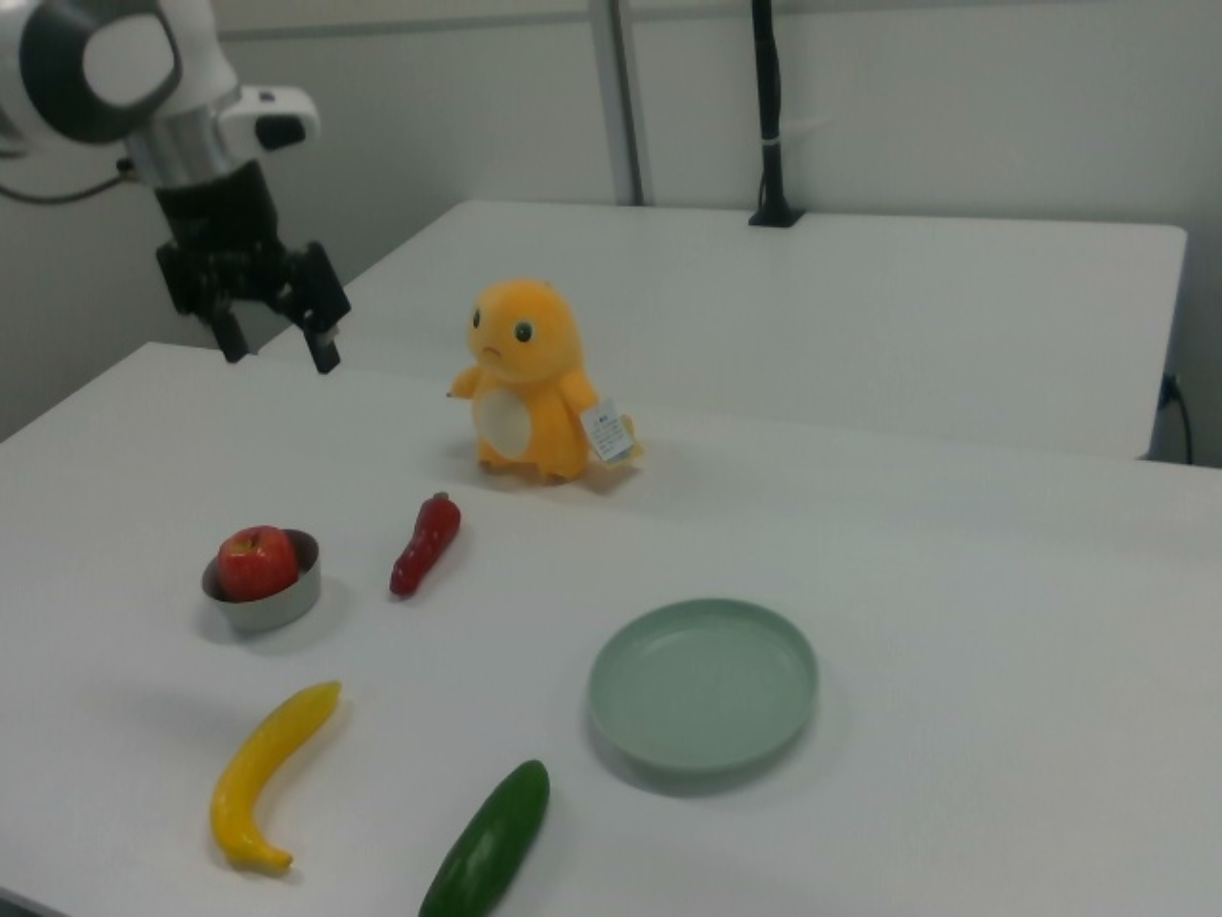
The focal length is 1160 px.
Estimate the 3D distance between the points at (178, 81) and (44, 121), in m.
0.105
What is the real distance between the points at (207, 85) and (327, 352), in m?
0.209
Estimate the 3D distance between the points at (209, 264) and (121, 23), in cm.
22.0
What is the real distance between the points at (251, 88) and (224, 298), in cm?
16.4
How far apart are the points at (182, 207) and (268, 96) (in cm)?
9.8
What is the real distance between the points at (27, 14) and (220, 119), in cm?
14.4
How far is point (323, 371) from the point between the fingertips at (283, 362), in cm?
5.0
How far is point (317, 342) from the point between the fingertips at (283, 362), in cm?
5.8
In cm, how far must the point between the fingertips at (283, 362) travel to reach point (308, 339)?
5.8
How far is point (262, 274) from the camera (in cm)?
85.2
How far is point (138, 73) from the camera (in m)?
0.695
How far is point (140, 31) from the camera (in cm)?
69.2
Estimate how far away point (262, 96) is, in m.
0.806
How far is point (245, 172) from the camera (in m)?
0.822
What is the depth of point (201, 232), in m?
0.815
